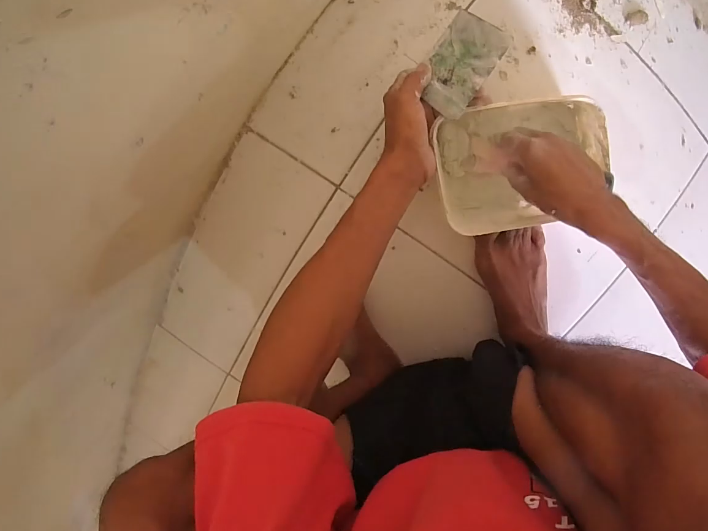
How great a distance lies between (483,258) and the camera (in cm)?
46.1

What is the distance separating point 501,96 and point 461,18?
0.126 metres

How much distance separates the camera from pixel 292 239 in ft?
1.738

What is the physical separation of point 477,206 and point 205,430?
0.390m

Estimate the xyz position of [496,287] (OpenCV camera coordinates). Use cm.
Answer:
(18.0, 2.7, 45.6)

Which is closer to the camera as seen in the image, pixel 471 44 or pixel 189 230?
pixel 471 44

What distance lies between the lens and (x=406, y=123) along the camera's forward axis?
0.332 metres

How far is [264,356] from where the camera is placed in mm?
289

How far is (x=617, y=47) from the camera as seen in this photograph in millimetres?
343

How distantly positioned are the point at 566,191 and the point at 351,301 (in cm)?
21.0

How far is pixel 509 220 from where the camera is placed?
1.323 feet

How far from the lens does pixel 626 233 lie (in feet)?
0.846

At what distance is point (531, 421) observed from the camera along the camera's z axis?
260 mm

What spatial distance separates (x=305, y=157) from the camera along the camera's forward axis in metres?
0.481

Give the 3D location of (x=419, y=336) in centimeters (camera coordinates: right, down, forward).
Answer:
(9.6, 10.6, 54.8)

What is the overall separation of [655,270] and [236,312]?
570mm

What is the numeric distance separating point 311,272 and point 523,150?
21.7cm

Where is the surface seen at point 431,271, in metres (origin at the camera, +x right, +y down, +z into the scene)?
(0.107, 0.009, 0.517)

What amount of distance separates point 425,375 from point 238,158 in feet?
1.258
